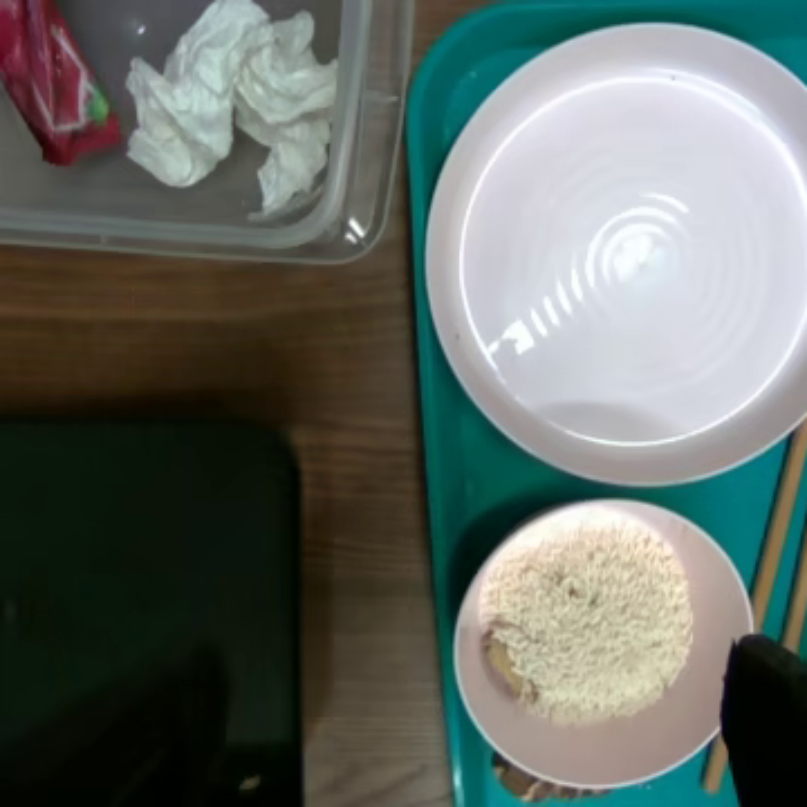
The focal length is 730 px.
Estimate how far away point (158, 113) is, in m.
0.255
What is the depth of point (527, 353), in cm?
31.1
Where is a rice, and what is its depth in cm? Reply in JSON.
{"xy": [583, 590], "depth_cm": 31.6}
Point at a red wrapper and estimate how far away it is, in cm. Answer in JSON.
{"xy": [81, 119], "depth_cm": 27.0}
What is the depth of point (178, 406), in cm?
31.0
